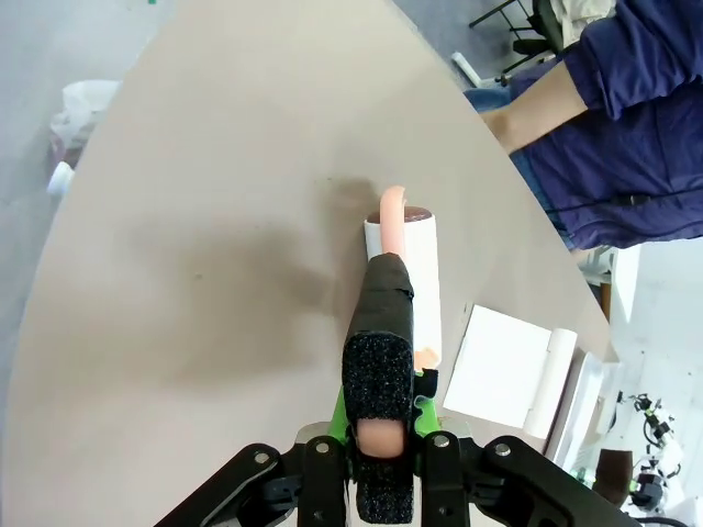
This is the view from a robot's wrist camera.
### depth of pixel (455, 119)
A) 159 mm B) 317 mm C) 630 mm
B) 317 mm

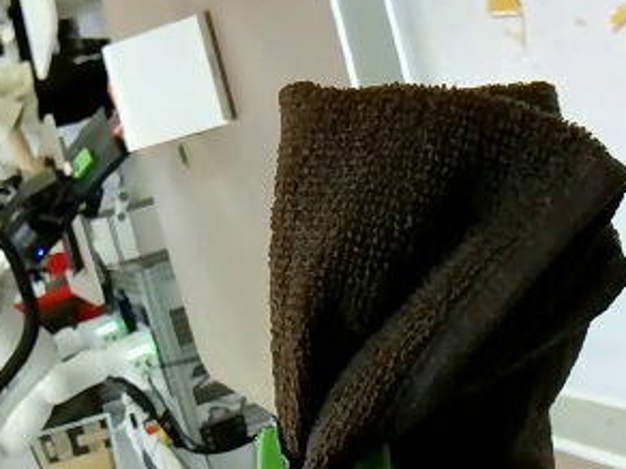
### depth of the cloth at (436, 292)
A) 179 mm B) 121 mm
B) 121 mm

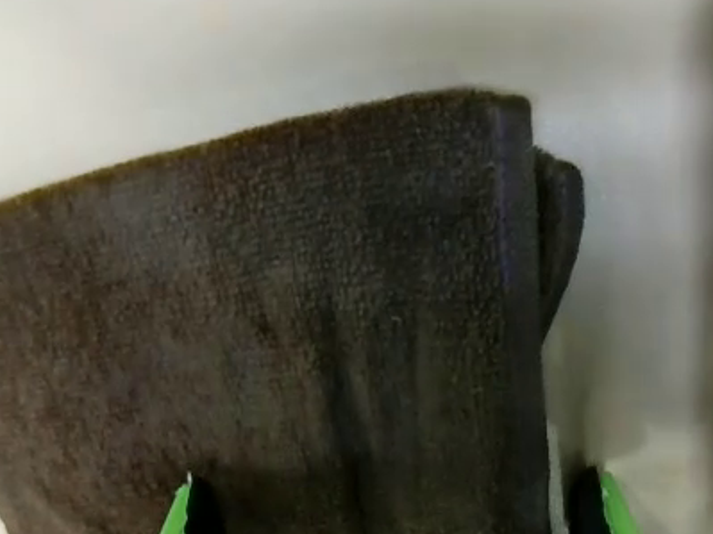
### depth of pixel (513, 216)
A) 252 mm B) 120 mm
B) 120 mm

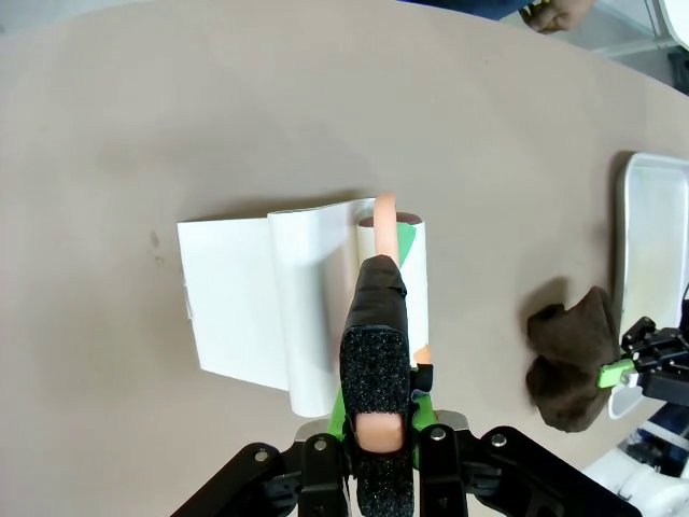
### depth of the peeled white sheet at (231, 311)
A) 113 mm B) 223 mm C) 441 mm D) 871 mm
B) 223 mm

